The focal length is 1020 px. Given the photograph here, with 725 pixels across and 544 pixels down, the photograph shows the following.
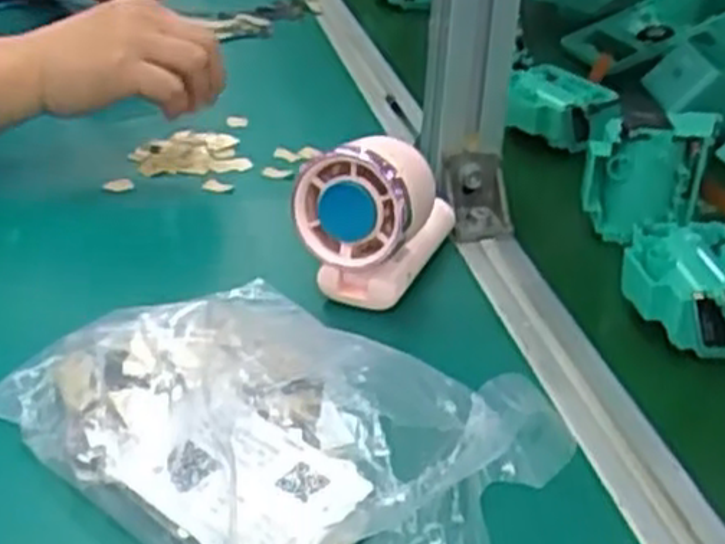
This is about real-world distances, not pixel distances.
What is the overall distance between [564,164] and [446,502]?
1.287 feet

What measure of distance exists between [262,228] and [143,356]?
21.6 centimetres

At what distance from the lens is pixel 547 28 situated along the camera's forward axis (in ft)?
3.42

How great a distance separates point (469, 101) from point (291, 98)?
0.987ft

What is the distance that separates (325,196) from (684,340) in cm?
18.9

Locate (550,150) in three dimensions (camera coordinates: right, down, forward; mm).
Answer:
(133, -86, 720)

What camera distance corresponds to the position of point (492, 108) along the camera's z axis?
601mm

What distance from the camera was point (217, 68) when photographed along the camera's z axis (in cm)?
62.5

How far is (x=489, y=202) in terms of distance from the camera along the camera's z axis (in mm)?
625

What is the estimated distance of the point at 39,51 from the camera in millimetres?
583

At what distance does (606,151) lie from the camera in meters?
0.59

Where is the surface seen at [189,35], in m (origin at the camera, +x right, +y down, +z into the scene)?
(-0.105, -0.143, 0.611)

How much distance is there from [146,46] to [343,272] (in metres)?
0.20

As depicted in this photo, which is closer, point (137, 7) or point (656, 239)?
point (656, 239)

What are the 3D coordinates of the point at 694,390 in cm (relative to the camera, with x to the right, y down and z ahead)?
(16.7, 6.0, 51.5)

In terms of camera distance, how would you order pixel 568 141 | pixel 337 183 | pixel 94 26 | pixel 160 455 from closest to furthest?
pixel 160 455 → pixel 337 183 → pixel 94 26 → pixel 568 141

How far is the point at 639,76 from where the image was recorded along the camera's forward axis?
2.759ft

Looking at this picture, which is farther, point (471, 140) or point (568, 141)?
point (568, 141)

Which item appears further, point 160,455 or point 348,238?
point 348,238

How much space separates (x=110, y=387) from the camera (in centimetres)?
42.8

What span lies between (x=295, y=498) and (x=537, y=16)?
76.8 cm

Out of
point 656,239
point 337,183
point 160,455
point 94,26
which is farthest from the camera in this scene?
point 94,26

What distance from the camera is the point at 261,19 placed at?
36.82 inches
